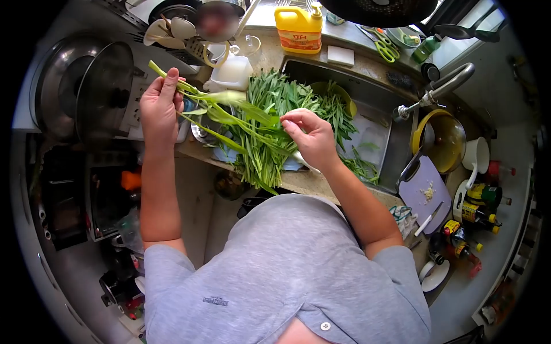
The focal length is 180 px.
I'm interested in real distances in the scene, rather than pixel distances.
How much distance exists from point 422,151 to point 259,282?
2.212 ft

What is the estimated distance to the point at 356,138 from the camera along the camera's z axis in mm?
755

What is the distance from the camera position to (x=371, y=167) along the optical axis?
0.751m

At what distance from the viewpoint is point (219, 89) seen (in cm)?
58.6

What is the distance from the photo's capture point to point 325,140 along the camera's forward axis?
296 millimetres

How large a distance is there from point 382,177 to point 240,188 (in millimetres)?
906

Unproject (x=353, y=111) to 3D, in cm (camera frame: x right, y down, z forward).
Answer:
(31.0, -24.4, 66.6)

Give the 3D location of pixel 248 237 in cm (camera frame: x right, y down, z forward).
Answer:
(-5.4, 12.0, 28.9)

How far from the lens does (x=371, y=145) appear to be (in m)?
0.727

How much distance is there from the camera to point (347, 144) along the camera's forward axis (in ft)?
2.520

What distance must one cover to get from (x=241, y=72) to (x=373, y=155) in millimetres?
651

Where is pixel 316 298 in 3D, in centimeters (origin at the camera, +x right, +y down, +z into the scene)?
(4.4, 15.4, 16.6)

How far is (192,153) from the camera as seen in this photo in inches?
24.72

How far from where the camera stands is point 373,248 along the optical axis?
1.030ft

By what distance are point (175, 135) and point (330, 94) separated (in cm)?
64.1

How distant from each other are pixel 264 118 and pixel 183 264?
30.1cm

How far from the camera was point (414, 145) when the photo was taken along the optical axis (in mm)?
521

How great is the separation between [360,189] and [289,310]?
0.246 m
